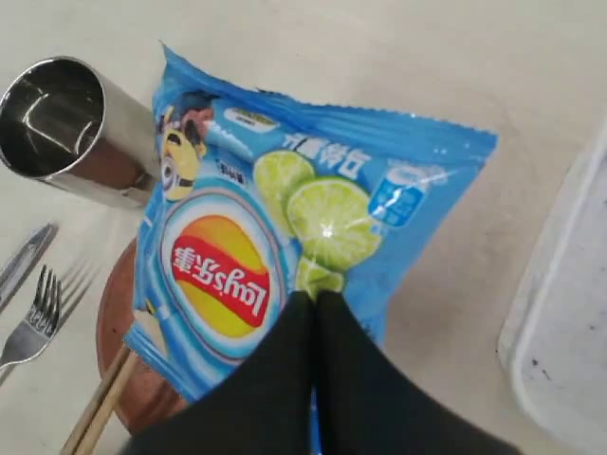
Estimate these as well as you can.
Query: Check which of the blue chips packet at pixel x=285, y=257 and the surface at x=603, y=89 is farther from the camera.
[1] the blue chips packet at pixel x=285, y=257
[2] the surface at x=603, y=89
Result: [2]
Query: How far from the camera would you say the surface at x=114, y=141 is?
[1] 23.9 centimetres
[2] 186.8 centimetres
[3] 47.4 centimetres
[4] 94.1 centimetres
Result: [1]
Query: How far from the camera would you say the surface at x=561, y=98 is?
[1] 118.0 centimetres
[2] 12.4 centimetres
[3] 26.2 centimetres
[4] 55.6 centimetres
Result: [3]
Query: I'd like the distance from the camera to the surface at x=16, y=330.
[1] 30.6 centimetres
[2] 17.2 centimetres
[3] 5.4 centimetres
[4] 9.6 centimetres
Result: [1]
Query: Distance from camera: which is greater, the surface at x=132, y=243 or the surface at x=258, y=306?
[1] the surface at x=258, y=306
[2] the surface at x=132, y=243
Result: [2]
Query: Range to the surface at x=343, y=283?
[1] 4.5 centimetres
[2] 8.9 centimetres
[3] 12.6 centimetres
[4] 6.3 centimetres
Result: [3]
Query: Q: distance between the surface at x=561, y=98 and the surface at x=603, y=89? I need it in centimeters.
Result: 2.2 centimetres
